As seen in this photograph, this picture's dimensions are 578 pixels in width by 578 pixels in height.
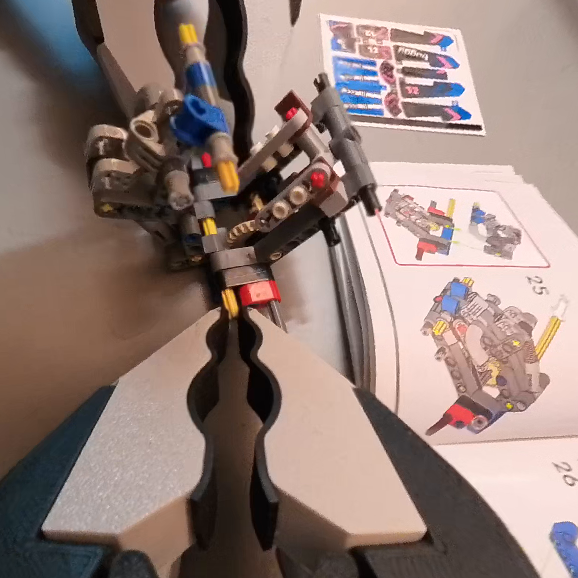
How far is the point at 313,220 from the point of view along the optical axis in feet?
0.464

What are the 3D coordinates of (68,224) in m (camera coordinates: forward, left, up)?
(0.163, 0.096, 0.026)

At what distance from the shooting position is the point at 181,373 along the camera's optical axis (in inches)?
3.65

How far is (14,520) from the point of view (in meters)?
0.054

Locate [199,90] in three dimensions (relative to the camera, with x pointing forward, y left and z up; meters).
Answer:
(0.111, 0.026, 0.050)

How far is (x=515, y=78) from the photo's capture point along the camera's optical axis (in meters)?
0.268

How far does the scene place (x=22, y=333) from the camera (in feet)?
0.453

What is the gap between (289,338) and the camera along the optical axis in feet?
0.369

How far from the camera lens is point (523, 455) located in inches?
6.24

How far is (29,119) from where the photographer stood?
18.1 cm

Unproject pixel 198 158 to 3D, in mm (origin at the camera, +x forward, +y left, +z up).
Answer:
(168, 40, 51)

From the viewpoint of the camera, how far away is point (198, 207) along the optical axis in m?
0.161
